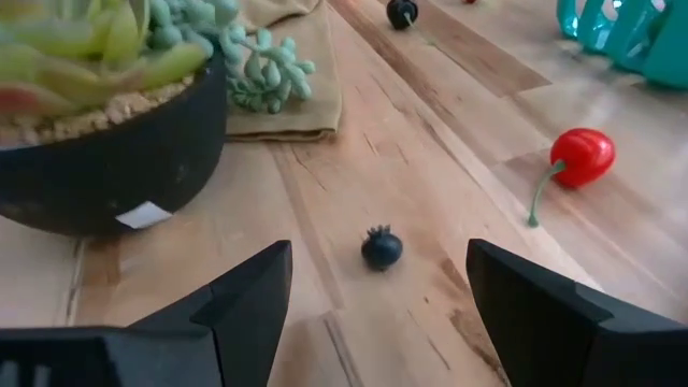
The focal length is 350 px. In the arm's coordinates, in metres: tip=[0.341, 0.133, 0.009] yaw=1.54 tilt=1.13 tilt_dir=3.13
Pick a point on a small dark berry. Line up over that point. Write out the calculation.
Small dark berry: at (382, 247)
Where the gripper would land: (382, 289)
Offset right in the image ≈ 0.000 m
Offset up in the image ≈ 0.011 m
Image right, in the arm's axes = (cos(yaw), sin(yaw)) = (cos(1.54), sin(1.54)) = (0.031, 1.000)
Image up, in the arm's axes = (-sin(yaw), cos(yaw)) = (-1.000, 0.031)
Move = offset right × image right + offset up × image up = 0.000 × (0.031, 1.000) + 0.011 × (-1.000, 0.031) = (-0.011, 0.000) m
Goal = tip + move = (0.341, 0.133) + (-0.011, 0.000) = (0.330, 0.133) m
Length of the move = √((-0.011)² + 0.000²) = 0.011 m
Lined up before the move (within 0.02 m)? 0.011 < 0.02, so yes
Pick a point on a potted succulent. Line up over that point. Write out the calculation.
Potted succulent: at (109, 161)
Where the gripper would land: (382, 289)
Offset right in the image ≈ -0.080 m
Offset up in the image ≈ 0.015 m
Image right, in the arm's axes = (cos(yaw), sin(yaw)) = (cos(1.54), sin(1.54)) = (0.031, 1.000)
Image up, in the arm's axes = (-sin(yaw), cos(yaw)) = (-1.000, 0.031)
Move = offset right × image right + offset up × image up = -0.080 × (0.031, 1.000) + 0.015 × (-1.000, 0.031) = (-0.017, -0.080) m
Goal = tip + move = (0.341, 0.133) + (-0.017, -0.080) = (0.324, 0.053) m
Length of the move = √((-0.017)² + (-0.080)²) = 0.082 m
Lined up before the move (within 0.02 m)? 0.082 ≥ 0.02, so no
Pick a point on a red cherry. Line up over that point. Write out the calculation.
Red cherry: at (581, 156)
Where the gripper would land: (382, 289)
Offset right in the image ≈ 0.087 m
Offset up in the image ≈ 0.052 m
Image right, in the arm's axes = (cos(yaw), sin(yaw)) = (cos(1.54), sin(1.54)) = (0.031, 1.000)
Image up, in the arm's axes = (-sin(yaw), cos(yaw)) = (-1.000, 0.031)
Move = offset right × image right + offset up × image up = 0.087 × (0.031, 1.000) + 0.052 × (-1.000, 0.031) = (-0.049, 0.089) m
Goal = tip + move = (0.341, 0.133) + (-0.049, 0.089) = (0.292, 0.222) m
Length of the move = √((-0.049)² + 0.089²) = 0.102 m
Lined up before the move (within 0.02 m)? 0.102 ≥ 0.02, so no
